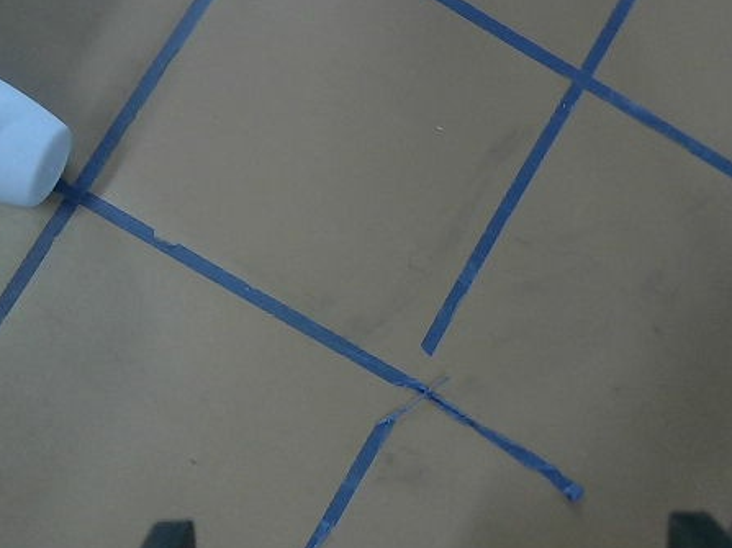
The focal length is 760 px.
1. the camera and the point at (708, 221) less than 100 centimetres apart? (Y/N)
Y
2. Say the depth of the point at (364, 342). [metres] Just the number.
0.493
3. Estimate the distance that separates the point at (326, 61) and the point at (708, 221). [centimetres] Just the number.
28.0
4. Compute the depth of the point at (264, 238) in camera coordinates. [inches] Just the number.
19.3
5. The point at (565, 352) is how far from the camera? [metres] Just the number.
0.503
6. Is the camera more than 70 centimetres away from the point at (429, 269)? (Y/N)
N
